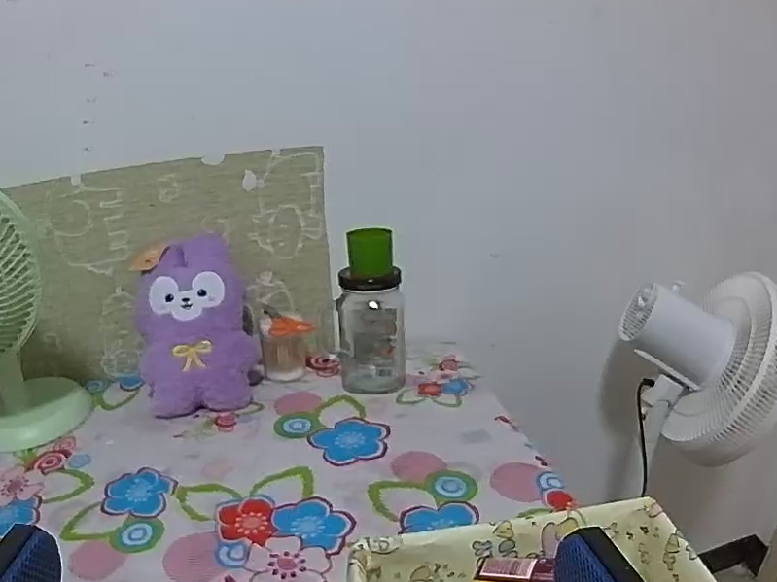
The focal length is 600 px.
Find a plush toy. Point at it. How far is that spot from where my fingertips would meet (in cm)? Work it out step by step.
Where the fingertips would meet: pixel (310, 525), depth ≈ 12.9 cm
Plush toy: pixel (199, 355), depth ≈ 68.4 cm
Ahead = object depth − fingertip depth = 68.4 − 12.9 = 55.5 cm
Right of the fingertips ≈ -12.3 cm
Down from the fingertips ≈ -4.3 cm
Straight-line distance = √(ahead² + right² + down²) = √(55.5² + (-12.3)² + (-4.3)²) = 57.0 cm
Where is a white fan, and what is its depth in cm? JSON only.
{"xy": [728, 355], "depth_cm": 67.6}
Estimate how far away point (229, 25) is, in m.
0.665
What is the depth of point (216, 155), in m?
0.730
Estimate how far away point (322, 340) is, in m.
0.839
